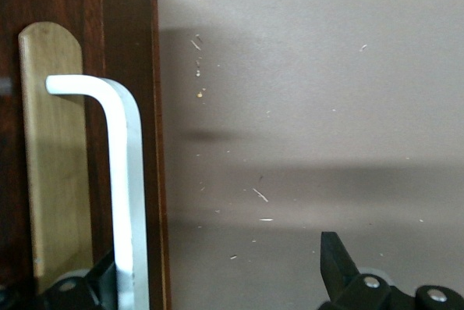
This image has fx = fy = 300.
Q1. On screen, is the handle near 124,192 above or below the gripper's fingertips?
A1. above

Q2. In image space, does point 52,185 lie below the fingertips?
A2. no

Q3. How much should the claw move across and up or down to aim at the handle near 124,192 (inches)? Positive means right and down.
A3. [-1.5, -1.6]

